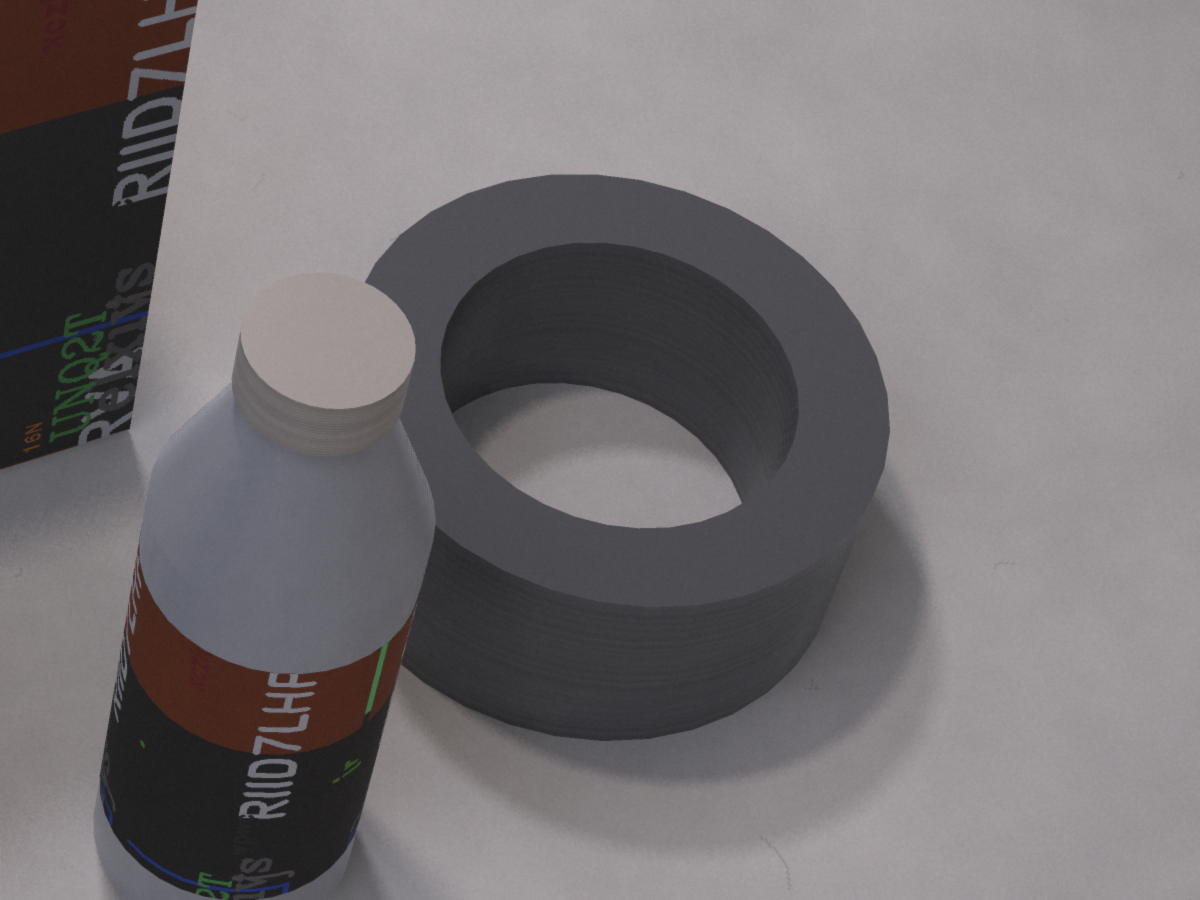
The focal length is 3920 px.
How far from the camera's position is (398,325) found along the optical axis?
2.204ft

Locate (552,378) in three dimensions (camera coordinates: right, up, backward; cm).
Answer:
(-1.1, 1.6, -87.2)

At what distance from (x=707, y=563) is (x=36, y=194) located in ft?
0.499

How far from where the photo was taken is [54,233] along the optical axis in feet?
2.541

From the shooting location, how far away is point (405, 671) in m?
0.818

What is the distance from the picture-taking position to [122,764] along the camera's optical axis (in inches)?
29.35

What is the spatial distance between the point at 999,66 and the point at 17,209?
29.6cm

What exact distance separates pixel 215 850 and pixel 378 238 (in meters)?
0.193

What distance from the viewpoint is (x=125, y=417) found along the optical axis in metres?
0.837

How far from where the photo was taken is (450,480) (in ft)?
2.590

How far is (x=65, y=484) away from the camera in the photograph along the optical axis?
0.831m

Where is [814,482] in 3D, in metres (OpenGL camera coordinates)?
(0.044, -0.007, -0.807)

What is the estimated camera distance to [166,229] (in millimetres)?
880

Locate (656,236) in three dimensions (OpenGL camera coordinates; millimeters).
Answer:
(12, 46, -841)

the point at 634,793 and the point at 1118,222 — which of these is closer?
the point at 634,793

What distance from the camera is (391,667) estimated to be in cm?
72.0

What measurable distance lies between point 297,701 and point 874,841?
15.9 cm

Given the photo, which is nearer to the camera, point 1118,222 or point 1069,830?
point 1069,830

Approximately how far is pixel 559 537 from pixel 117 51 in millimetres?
133

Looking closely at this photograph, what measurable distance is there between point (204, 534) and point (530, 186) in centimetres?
18.3

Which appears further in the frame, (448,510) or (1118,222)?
(1118,222)
